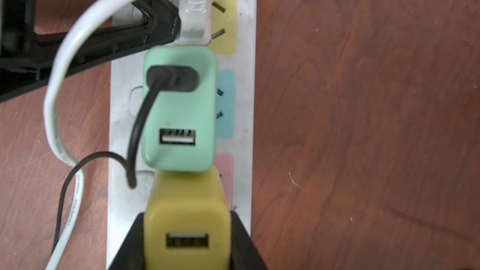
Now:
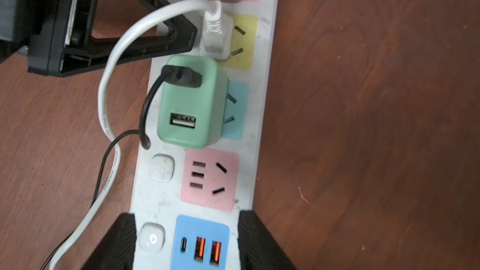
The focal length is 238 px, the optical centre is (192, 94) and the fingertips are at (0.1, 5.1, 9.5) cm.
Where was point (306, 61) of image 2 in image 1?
[285, 37]
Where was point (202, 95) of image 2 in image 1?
[201, 100]
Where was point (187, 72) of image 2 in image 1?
[188, 74]
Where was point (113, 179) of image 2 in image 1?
[79, 208]
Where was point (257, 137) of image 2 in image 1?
[250, 131]
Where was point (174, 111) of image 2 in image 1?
[164, 125]
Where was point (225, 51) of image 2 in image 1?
[206, 34]
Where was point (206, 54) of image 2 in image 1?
[184, 41]
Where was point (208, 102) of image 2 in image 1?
[210, 108]
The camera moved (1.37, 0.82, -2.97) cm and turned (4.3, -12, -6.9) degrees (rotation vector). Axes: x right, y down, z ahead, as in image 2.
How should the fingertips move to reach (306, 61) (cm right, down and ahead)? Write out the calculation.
In image 1: (285, 37)
Lens distortion: small
With the camera's turn undone = (285, 37) rotated by (-4.3, 12, 6.9) degrees = (353, 66)
Disparity in x = 353 - 306 = 47 px
Pixels from centre = 353 - 192 = 161 px
Depth = (focal length · move right - pixels from centre · move ahead) / disparity = (238 · 1.37 - 161 · (-2.97)) / 47 = (326.06 - (-478.17)) / 47 = 804.23 / 47 = 17.1 cm
Right of the camera ≈ 8.2 cm
Down from the camera ≈ -2.2 cm
Offset = (right, down, depth) - fingertips = (8.2, -2.2, 17.1) - (0.1, 5.1, 9.5) = (8.1, -7.3, 7.6) cm
If I closed now, would that point be between the fingertips? no
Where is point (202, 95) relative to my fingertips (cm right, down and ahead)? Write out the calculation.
In image 1: (201, 100)
Lens distortion: small
With the camera's turn undone = (201, 100) rotated by (-4.3, 12, 6.9) degrees = (250, 123)
Disparity in x = 250 - 202 = 48 px
Pixels from centre = 250 - 192 = 58 px
Depth = (focal length · move right - pixels from centre · move ahead) / disparity = (238 · 1.37 - 58 · (-2.97)) / 48 = (326.06 - (-172.26)) / 48 = 498.32 / 48 = 10.4 cm
Right of the camera = (x - centre x) · depth / focal length = (202 - 192) · 10.4 / 238 = 0.4 cm
Down from the camera = (y - centre y) · depth / focal length = (95 - 94) · 10.4 / 238 = 0.0 cm
Offset = (right, down, depth) - fingertips = (0.4, 0.0, 10.4) - (0.1, 5.1, 9.5) = (0.3, -5.1, 0.9) cm
If I closed now, would that point be between the fingertips? no
